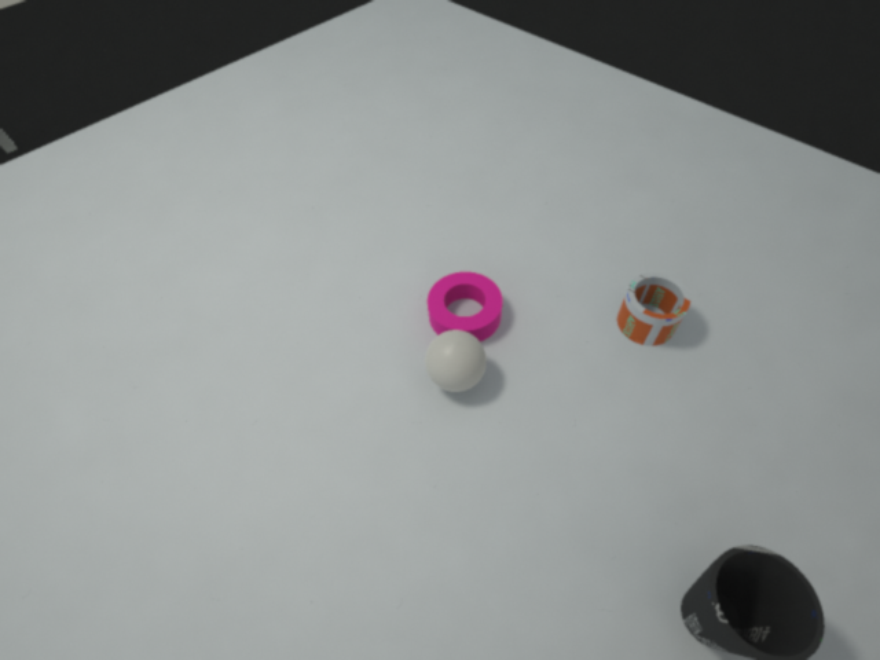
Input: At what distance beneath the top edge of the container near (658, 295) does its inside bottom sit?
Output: 3.2 cm
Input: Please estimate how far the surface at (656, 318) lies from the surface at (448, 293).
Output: 15.1 cm
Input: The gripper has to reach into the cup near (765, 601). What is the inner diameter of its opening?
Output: 4.1 cm
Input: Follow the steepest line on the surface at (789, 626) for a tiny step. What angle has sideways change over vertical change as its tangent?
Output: 7°
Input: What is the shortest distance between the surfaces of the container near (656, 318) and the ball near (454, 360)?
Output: 10.9 cm
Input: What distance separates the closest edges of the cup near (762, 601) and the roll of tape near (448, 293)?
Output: 19.6 cm
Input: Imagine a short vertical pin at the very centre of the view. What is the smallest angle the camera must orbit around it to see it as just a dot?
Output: 35°
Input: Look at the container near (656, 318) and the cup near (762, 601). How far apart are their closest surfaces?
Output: 15.4 cm
